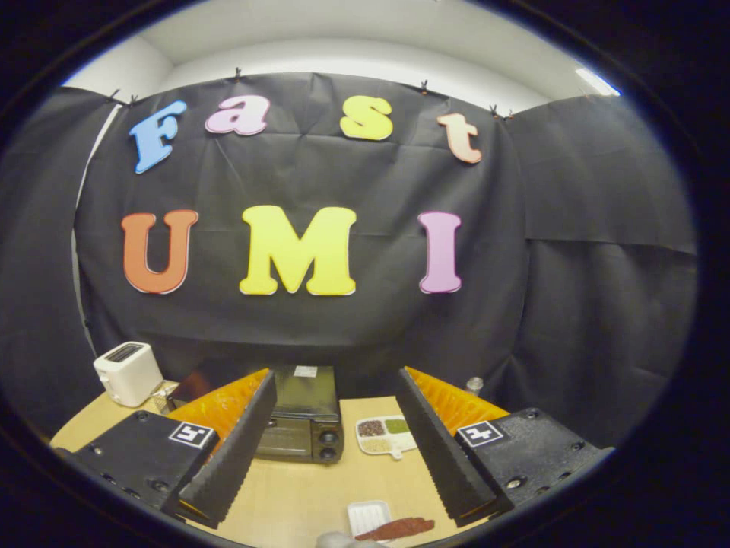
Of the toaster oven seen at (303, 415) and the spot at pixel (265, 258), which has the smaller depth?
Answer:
toaster oven seen at (303, 415)
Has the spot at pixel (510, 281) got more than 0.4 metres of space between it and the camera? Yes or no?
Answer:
yes
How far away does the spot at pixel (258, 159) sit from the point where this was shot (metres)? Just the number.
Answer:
0.651
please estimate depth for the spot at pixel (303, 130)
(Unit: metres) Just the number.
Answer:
0.671
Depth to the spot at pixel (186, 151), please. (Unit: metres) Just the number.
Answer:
0.571
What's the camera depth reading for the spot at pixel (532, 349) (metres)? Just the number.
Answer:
0.782
